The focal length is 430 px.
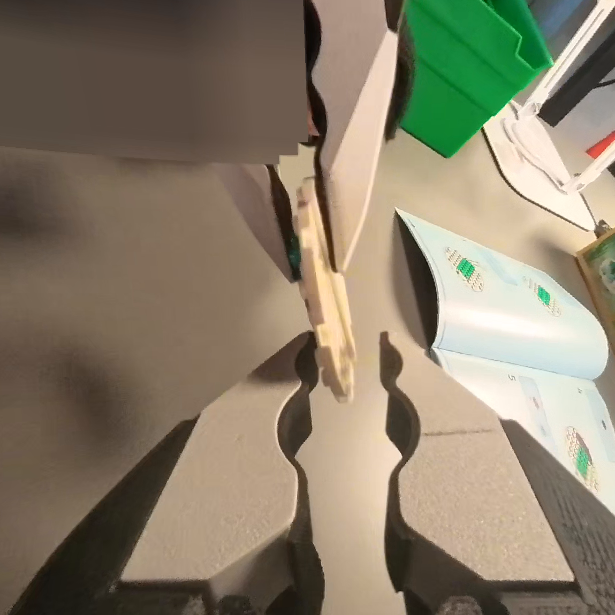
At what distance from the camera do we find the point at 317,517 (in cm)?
16.1

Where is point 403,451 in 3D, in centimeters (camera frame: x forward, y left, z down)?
(9.9, -2.4, 3.5)

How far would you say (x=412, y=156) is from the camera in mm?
382

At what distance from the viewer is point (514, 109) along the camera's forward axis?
602 millimetres

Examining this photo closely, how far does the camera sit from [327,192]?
0.122 meters

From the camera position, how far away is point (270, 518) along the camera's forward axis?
69 mm

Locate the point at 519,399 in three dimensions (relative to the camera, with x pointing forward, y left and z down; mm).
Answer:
(260, -138, 60)

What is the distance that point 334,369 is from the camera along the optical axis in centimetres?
11.1

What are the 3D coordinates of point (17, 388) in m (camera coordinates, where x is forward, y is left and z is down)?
(0.147, 0.092, 0.028)

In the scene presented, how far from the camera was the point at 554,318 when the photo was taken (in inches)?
11.66

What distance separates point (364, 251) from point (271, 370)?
177mm

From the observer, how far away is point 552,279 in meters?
0.369

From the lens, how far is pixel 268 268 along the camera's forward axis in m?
0.229
